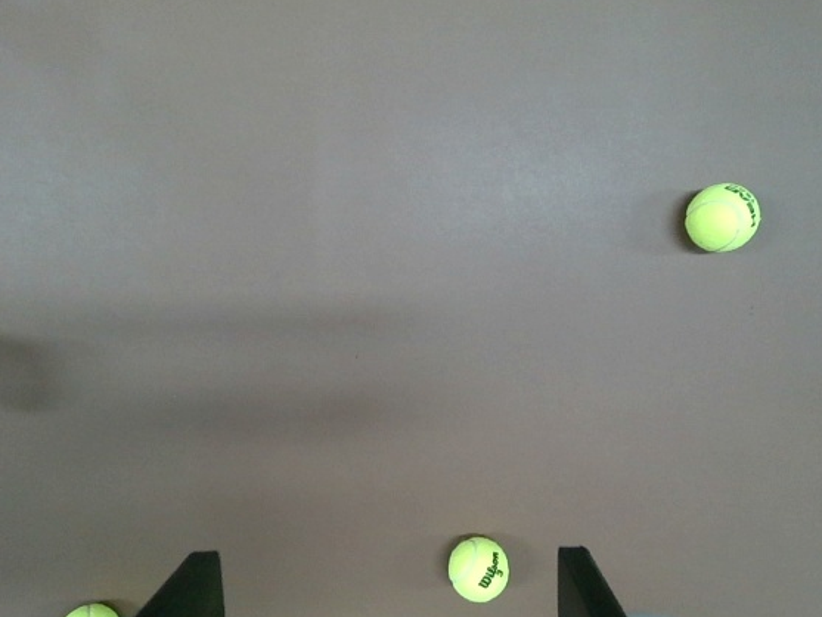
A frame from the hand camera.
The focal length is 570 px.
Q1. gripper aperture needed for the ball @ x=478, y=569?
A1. ~68 millimeters

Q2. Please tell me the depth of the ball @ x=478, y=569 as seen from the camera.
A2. ~618 millimeters

